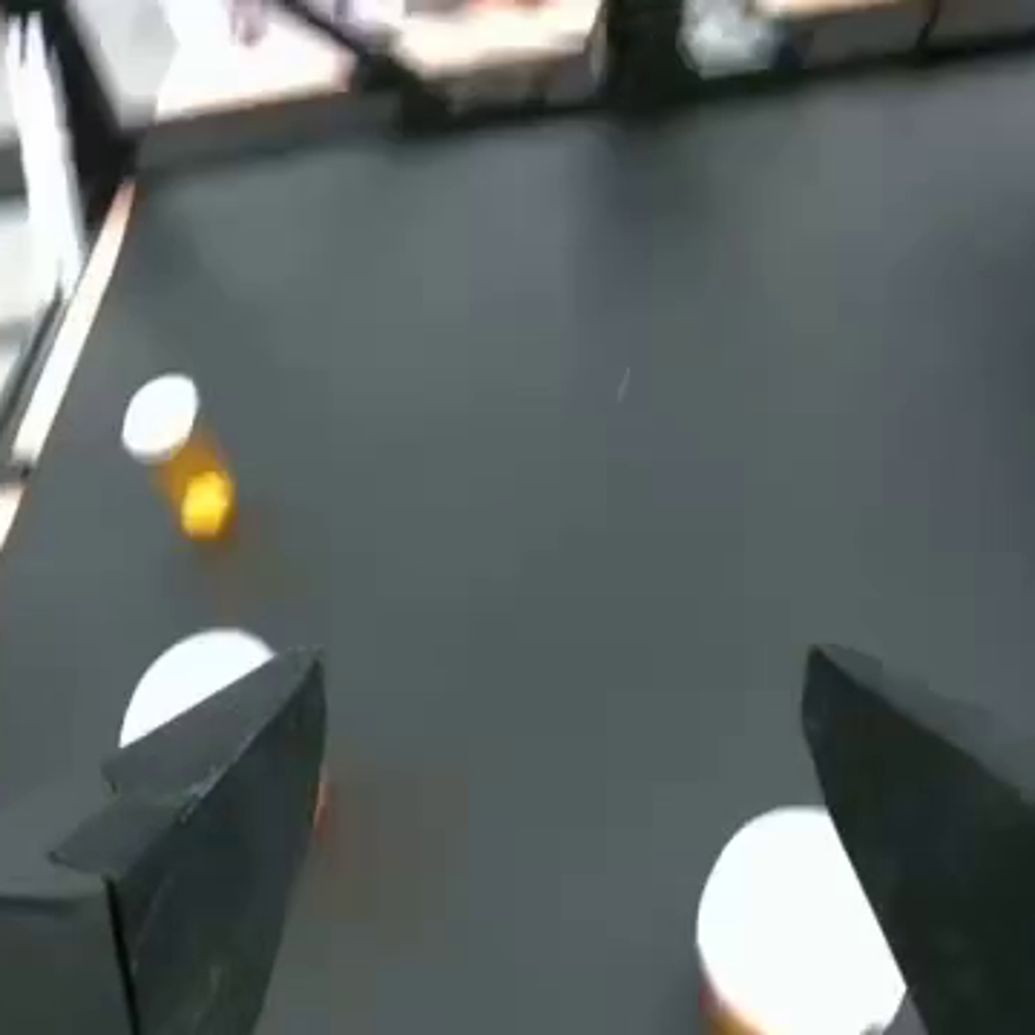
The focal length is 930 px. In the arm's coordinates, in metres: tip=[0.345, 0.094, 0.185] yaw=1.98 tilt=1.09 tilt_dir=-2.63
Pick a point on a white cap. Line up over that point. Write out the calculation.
White cap: pixel (797, 918)
Where the gripper would land: below the image
Offset right in the image ~ 0.040 m
Offset up in the image ~ 0.013 m
Image right, in the arm's axes = (cos(yaw), sin(yaw)) = (cos(1.98), sin(1.98)) = (-0.398, 0.917)
Image up, in the arm's axes = (-sin(yaw), cos(yaw)) = (-0.917, -0.398)
Move = offset right * image right + offset up * image up = 0.040 * (-0.398, 0.917) + 0.013 * (-0.917, -0.398) = (-0.028, 0.032) m
Target = tip + move = (0.345, 0.094) + (-0.028, 0.032) = (0.317, 0.126) m
Distance to move = sqrt((-0.028)**2 + 0.032**2) = 0.043 m
Already lined up (within 0.02 m)? 0.043 >= 0.02, so no
